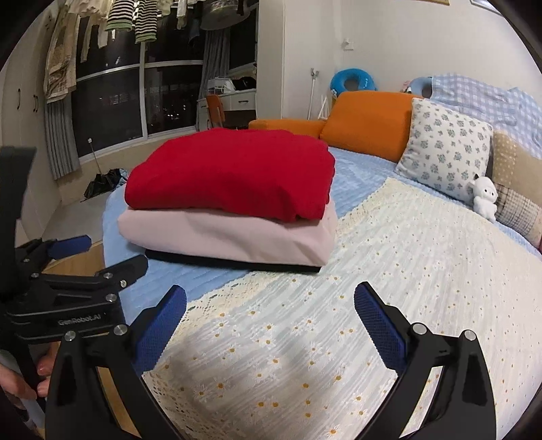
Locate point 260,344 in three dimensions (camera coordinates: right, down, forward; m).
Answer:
(-0.011, 0.125, 0.192)

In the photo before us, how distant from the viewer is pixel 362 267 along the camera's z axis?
11.62 inches

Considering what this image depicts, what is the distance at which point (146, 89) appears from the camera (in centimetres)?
170.4

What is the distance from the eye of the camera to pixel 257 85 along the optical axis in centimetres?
127.4

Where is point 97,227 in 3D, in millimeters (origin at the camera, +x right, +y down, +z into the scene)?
(-1204, 21, 1080)

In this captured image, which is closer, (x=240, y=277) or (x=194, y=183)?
(x=194, y=183)

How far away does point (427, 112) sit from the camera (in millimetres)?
592

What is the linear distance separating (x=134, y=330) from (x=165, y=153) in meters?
0.298

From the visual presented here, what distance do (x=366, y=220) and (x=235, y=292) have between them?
1.003 ft

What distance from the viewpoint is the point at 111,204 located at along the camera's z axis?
17.48 inches

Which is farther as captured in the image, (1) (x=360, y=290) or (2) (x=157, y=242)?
(2) (x=157, y=242)

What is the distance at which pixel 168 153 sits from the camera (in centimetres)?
28.8

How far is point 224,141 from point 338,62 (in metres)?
1.490

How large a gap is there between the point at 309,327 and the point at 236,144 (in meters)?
0.254

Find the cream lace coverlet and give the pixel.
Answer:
(333, 316)

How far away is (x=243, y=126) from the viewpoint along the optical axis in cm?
167.7

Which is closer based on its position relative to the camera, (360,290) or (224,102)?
(360,290)

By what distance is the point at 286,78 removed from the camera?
1113 mm
